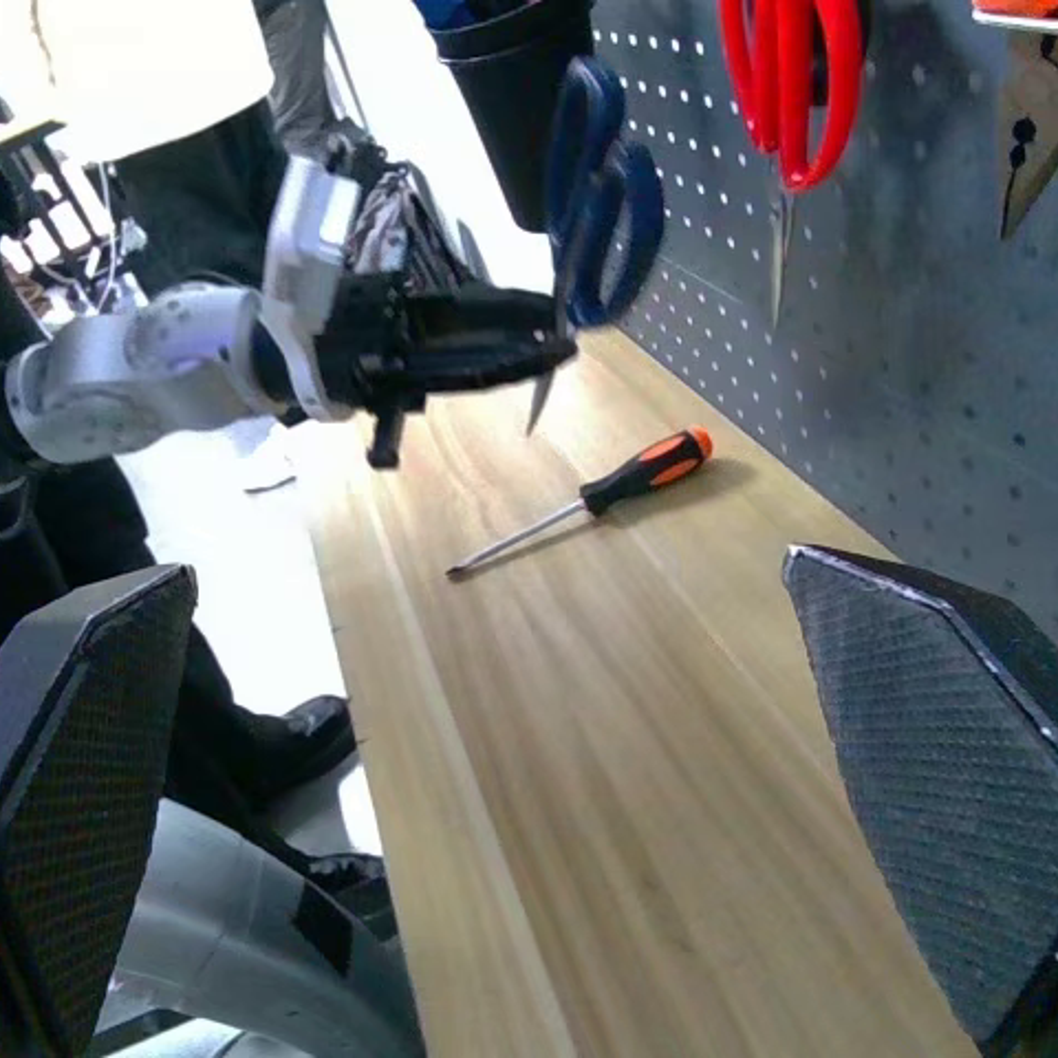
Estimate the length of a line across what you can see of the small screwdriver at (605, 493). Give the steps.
True size ≈ 17.8 cm
Endpoints: (451, 576), (709, 438)
Size in the image = √((709 - 451)² + (576 - 438)²) = 293 px
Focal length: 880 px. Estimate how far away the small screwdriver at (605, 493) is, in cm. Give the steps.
Depth = focal length · true size / size in the image = 880 · 17.8 / 293 = 53.5 cm
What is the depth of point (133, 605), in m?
0.09
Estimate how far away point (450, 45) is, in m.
0.41
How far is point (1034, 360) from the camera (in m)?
0.29
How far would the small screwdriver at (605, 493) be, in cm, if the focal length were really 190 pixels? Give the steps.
Depth = focal length · true size / size in the image = 190 · 17.8 / 293 = 11.5 cm
